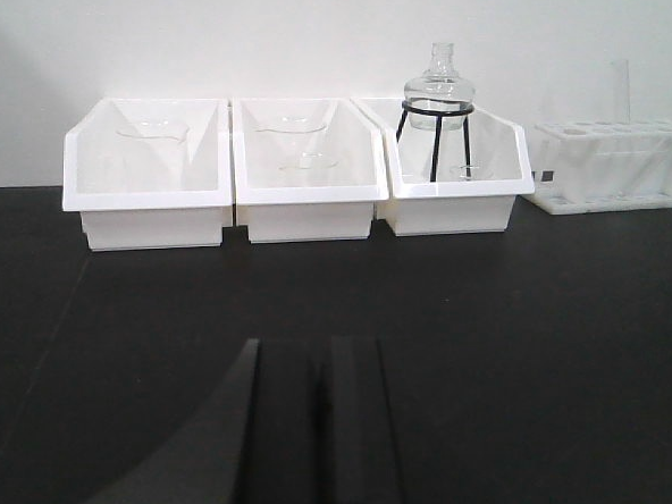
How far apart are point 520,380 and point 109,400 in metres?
0.283

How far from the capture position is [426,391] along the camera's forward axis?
393 mm

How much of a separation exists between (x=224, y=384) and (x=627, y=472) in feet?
1.057

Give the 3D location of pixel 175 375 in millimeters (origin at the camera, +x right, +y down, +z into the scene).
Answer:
(-113, 87, 394)

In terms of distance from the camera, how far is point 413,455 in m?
0.080

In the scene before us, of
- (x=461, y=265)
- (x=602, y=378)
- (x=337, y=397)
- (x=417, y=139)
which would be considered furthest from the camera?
(x=417, y=139)

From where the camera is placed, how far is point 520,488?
0.322 m

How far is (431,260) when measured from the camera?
57.3 cm

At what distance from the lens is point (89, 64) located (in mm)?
667

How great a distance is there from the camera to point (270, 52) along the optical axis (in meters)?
0.703

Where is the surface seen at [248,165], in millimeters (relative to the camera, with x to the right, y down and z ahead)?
(-90, -89, 564)

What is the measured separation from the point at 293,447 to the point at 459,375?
1.137 feet

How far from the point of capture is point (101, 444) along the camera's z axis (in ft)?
1.097

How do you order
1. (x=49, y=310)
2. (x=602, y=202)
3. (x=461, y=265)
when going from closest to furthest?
(x=49, y=310) < (x=461, y=265) < (x=602, y=202)

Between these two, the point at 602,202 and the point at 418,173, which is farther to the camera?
the point at 602,202

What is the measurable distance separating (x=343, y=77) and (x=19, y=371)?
0.523 m

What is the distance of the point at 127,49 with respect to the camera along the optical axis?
66.8 cm

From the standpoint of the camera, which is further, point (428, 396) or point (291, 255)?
point (291, 255)

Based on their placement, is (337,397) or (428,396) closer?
(337,397)

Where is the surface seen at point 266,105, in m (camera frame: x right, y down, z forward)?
(-0.089, -0.187, 0.701)

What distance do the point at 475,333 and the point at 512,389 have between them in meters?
0.070

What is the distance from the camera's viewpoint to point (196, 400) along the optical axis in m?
0.373

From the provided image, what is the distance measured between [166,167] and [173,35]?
159mm
